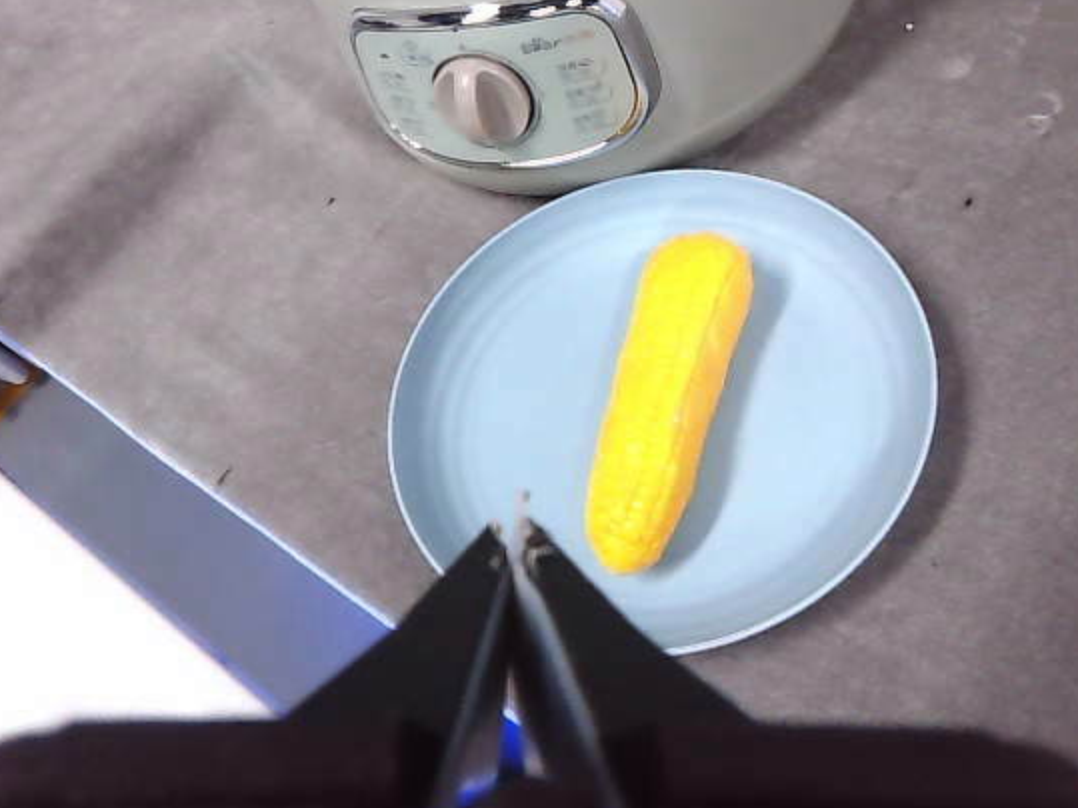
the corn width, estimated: 36 mm
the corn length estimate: 129 mm
